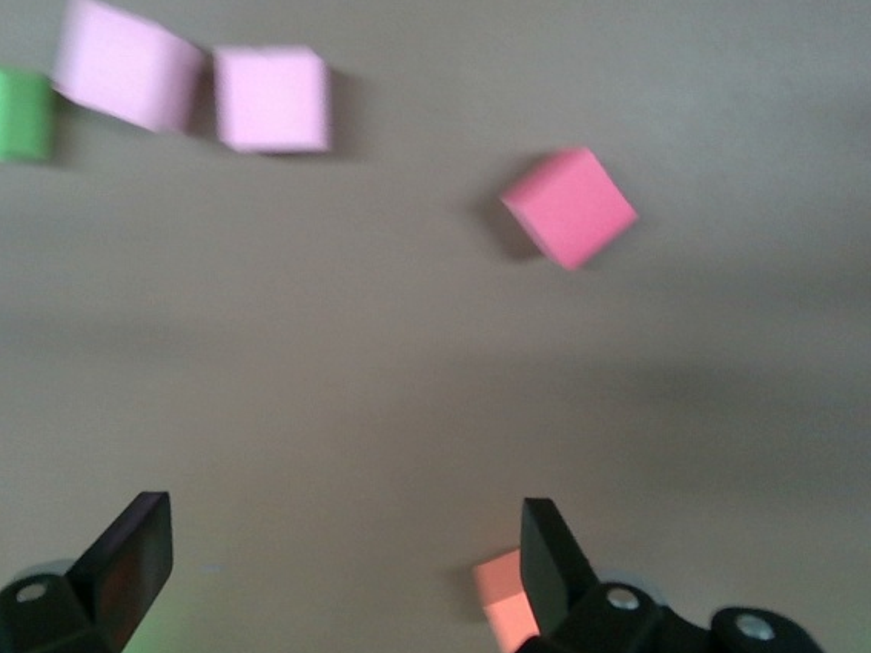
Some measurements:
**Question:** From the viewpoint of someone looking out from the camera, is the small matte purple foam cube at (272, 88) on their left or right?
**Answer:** left

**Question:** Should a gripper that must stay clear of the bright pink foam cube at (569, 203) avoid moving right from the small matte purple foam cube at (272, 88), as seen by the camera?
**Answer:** yes

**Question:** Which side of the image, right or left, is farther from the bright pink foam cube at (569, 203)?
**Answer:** left

